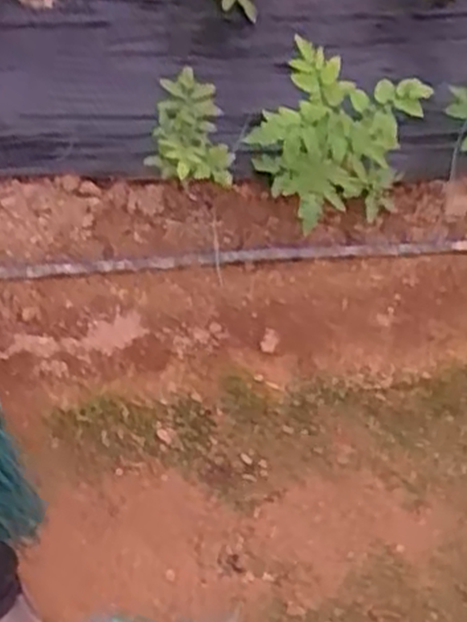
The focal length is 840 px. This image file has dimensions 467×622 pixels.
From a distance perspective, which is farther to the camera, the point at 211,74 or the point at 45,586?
the point at 211,74

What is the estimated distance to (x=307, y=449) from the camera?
142.2 cm

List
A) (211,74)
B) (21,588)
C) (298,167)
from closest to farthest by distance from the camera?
(21,588)
(298,167)
(211,74)

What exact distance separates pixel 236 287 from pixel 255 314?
55 millimetres

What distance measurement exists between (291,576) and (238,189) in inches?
26.90

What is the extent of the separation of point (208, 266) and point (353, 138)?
0.998 feet

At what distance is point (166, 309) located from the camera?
1.399 meters

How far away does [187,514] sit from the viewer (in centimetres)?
137.3

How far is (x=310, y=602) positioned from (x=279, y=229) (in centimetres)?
64.0

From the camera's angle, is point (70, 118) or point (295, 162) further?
point (70, 118)

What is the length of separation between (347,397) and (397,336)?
13.3cm

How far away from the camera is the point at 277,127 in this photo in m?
1.332

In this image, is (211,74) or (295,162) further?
(211,74)

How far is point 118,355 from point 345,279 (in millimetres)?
403

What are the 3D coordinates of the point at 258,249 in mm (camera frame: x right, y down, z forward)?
(42, -97, 1428)

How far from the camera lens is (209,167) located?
4.398 feet

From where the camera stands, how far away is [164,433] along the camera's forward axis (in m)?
1.395

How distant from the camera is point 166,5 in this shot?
5.405 ft

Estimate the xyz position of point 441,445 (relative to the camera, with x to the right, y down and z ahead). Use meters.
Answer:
(0.371, 0.240, 1.486)

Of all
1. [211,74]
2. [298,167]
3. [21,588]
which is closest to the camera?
[21,588]

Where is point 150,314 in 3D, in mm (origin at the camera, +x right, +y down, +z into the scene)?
(-136, 8, 1397)

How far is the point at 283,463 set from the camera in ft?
4.641

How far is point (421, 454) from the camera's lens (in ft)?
4.887
